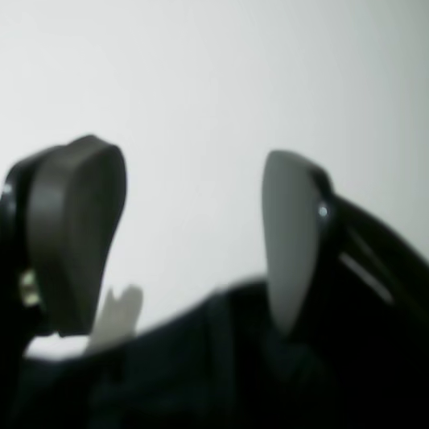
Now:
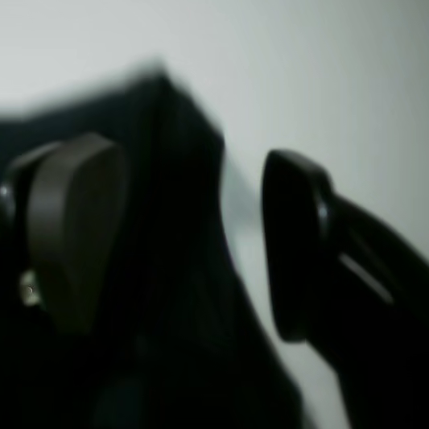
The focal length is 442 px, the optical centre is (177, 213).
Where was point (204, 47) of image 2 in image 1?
hidden
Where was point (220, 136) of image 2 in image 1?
hidden
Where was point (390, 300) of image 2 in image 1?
on the gripper
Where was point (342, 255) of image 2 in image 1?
on the gripper
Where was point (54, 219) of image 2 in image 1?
on the gripper
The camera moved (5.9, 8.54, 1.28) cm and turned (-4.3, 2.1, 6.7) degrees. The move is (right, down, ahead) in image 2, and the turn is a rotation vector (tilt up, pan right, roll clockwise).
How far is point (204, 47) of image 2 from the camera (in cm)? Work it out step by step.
Same point in image 1: hidden, so can't triangulate
Depth by eye ≈ 24.7 cm
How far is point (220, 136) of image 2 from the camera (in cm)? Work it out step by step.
Same point in image 1: hidden, so can't triangulate
Depth by eye ≈ 23.5 cm
